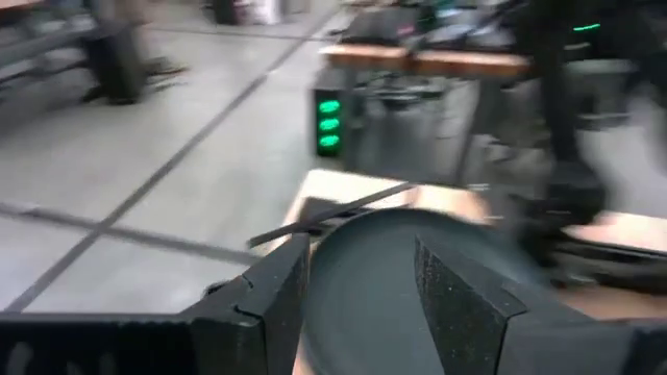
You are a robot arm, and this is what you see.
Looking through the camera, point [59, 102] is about 112 in away.
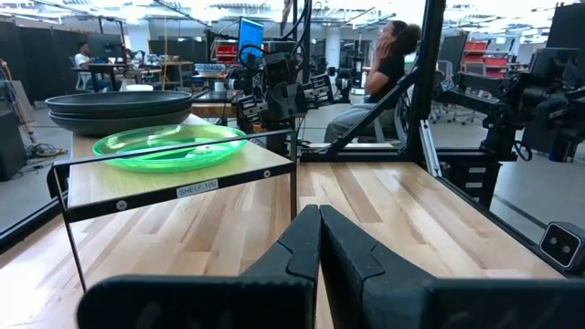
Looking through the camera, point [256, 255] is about 16 in away.
